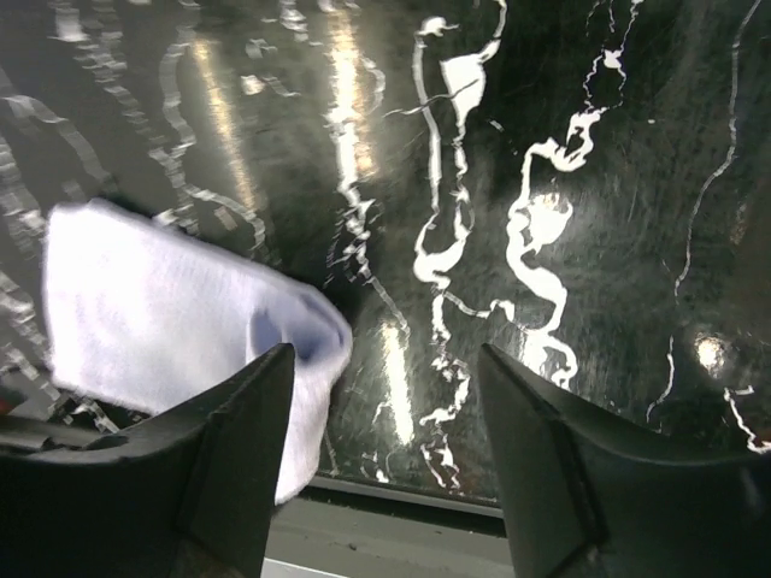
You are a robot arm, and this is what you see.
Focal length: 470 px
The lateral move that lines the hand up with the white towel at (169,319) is 11.7 cm to the left.
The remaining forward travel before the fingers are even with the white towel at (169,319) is 7.1 cm.
